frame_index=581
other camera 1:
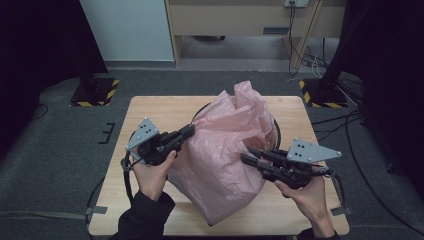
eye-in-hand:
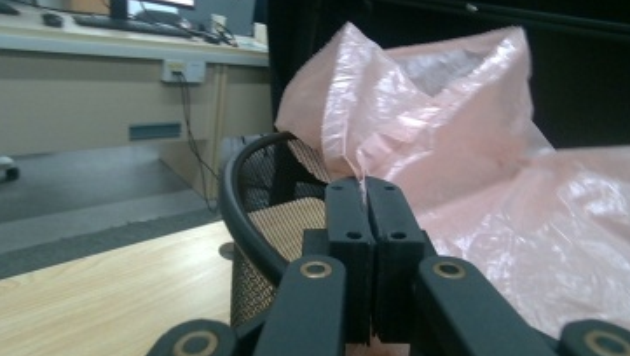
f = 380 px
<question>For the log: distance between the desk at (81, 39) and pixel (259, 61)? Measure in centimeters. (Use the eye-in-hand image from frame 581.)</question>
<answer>70 centimetres.</answer>
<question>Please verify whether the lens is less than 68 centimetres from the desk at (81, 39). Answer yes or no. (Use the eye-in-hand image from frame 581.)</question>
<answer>No.</answer>
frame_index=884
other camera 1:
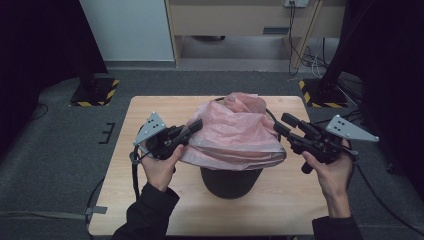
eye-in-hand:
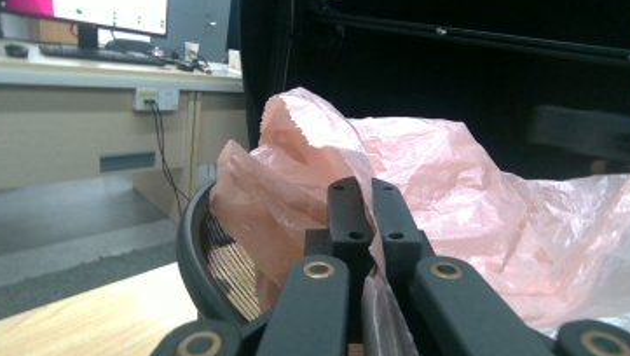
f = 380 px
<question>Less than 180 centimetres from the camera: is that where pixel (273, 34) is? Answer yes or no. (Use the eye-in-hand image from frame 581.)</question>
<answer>Yes.</answer>
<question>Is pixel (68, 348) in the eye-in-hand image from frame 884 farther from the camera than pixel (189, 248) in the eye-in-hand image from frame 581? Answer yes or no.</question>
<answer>No.</answer>
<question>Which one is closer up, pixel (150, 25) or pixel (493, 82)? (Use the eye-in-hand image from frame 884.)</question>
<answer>Pixel (493, 82).</answer>
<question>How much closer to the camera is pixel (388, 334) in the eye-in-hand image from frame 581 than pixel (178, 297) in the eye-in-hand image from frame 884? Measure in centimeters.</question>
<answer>43 centimetres.</answer>
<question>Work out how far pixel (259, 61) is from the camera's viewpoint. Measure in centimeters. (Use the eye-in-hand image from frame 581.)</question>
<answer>172 centimetres.</answer>
